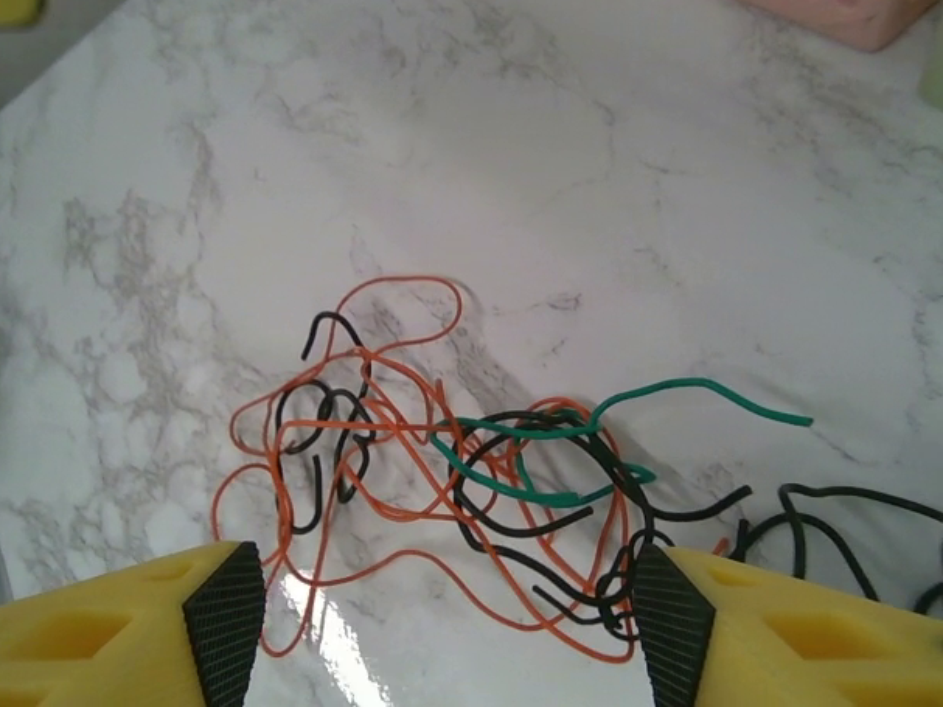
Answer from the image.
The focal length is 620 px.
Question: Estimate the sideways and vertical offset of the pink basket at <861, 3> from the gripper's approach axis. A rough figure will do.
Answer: right 15 cm and up 9 cm

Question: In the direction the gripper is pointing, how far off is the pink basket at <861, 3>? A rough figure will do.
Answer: approximately 19 cm

